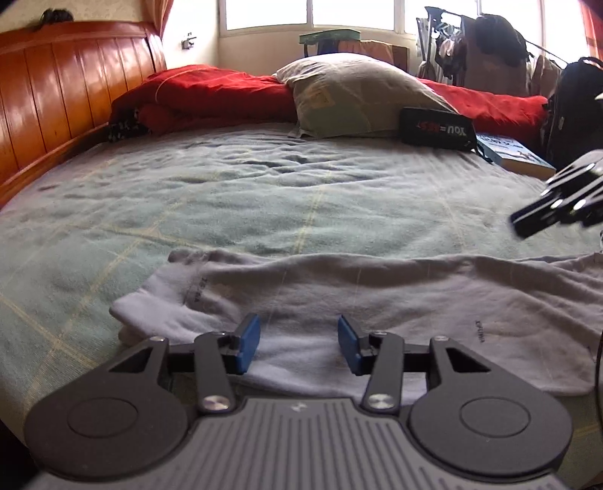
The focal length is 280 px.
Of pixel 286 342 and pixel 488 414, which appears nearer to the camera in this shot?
pixel 488 414

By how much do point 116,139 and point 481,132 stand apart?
1240mm

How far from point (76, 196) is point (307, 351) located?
1.561 feet

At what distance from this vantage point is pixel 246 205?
30.1cm

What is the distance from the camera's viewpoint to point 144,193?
0.339m

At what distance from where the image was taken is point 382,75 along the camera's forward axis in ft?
1.978

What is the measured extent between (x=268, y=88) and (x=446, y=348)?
81.0cm

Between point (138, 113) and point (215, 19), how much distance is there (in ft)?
6.337

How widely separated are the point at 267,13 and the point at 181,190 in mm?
2493

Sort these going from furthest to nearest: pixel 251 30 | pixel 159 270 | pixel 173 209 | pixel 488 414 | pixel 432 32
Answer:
pixel 251 30, pixel 432 32, pixel 173 209, pixel 159 270, pixel 488 414

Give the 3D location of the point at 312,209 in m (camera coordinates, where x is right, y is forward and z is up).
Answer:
(0.015, 0.293, 0.047)

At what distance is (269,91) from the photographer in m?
0.693

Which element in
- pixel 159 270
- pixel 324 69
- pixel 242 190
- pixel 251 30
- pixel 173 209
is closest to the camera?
pixel 159 270

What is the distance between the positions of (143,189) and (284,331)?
317 mm

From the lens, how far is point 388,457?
0.141 feet

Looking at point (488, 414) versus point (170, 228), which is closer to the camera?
point (488, 414)

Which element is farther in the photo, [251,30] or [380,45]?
[251,30]

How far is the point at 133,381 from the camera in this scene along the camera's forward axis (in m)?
0.060

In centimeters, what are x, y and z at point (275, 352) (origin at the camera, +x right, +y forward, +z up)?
(-1.3, 15.2, -5.6)

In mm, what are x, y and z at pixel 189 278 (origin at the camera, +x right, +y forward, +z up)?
(-76, 186, -17)

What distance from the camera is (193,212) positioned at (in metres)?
0.292

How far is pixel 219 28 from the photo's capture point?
1852 millimetres

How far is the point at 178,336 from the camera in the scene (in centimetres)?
14.2
